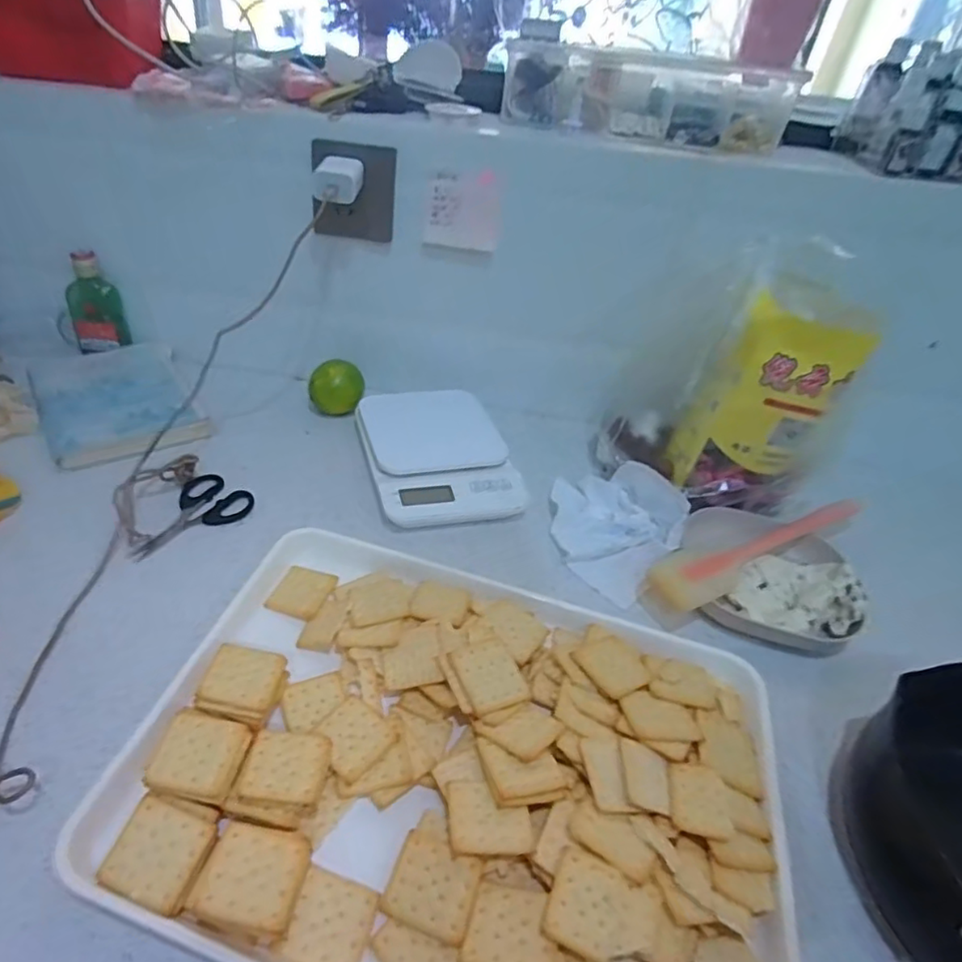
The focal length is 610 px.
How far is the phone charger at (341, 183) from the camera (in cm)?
59.7
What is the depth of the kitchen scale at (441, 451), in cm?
63.7
